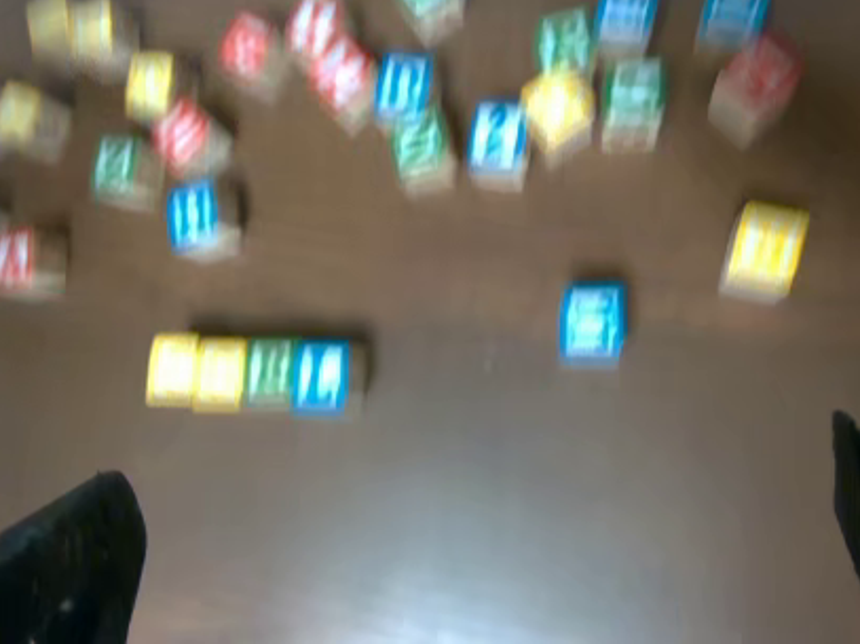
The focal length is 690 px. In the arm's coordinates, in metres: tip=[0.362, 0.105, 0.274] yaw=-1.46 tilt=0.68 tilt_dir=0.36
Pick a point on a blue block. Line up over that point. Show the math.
Blue block: pixel (594, 298)
Spot straight below the gripper: (571, 445)
Offset right in the picture ≈ 0.015 m
Offset up in the picture ≈ 0.073 m
Picture right, in the arm's axes = (cos(yaw), sin(yaw)) = (cos(-1.46), sin(-1.46)) = (0.111, -0.994)
Picture up, in the arm's axes = (-sin(yaw), cos(yaw)) = (0.994, 0.111)
Move = offset right * picture right + offset up * picture up = 0.015 * (0.111, -0.994) + 0.073 * (0.994, 0.111) = (0.074, -0.007) m
Goal = tip + move = (0.362, 0.105) + (0.074, -0.007) = (0.436, 0.098) m
Distance to move = sqrt(0.074^2 + (-0.007)^2) = 0.074 m
Lined up already (within 0.02 m)? 0.074 >= 0.02, so no
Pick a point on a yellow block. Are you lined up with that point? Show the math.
Yellow block: pixel (172, 368)
Spot straight below the gripper: (571, 445)
Offset right in the picture ≈ -0.220 m
Offset up in the picture ≈ 0.041 m
Picture right, in the arm's axes = (cos(yaw), sin(yaw)) = (cos(-1.46), sin(-1.46)) = (0.111, -0.994)
Picture up, in the arm's axes = (-sin(yaw), cos(yaw)) = (0.994, 0.111)
Move = offset right * picture right + offset up * picture up = -0.220 * (0.111, -0.994) + 0.041 * (0.994, 0.111) = (0.016, 0.223) m
Goal = tip + move = (0.362, 0.105) + (0.016, 0.223) = (0.378, 0.328) m
Distance to move = sqrt(0.016^2 + 0.223^2) = 0.224 m
Lined up (within 0.02 m)? 0.224 >= 0.02, so no
